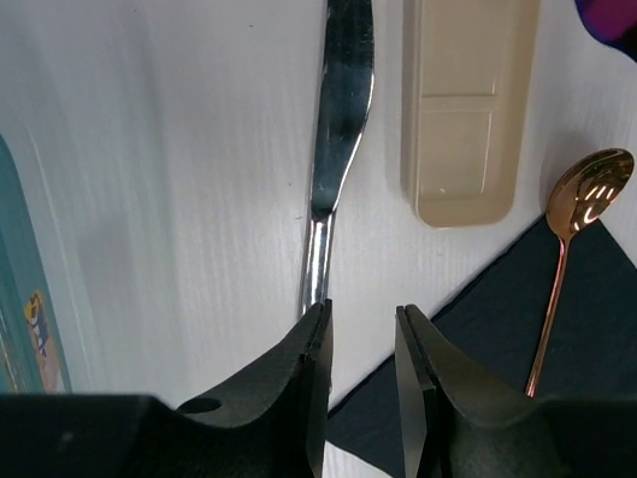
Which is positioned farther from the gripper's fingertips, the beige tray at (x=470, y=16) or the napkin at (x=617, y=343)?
The napkin.
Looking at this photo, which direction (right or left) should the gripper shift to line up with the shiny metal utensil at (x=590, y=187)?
Right.
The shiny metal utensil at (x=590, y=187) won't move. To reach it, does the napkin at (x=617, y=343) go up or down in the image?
Up.
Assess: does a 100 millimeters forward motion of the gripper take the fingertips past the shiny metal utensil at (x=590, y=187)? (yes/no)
Yes.
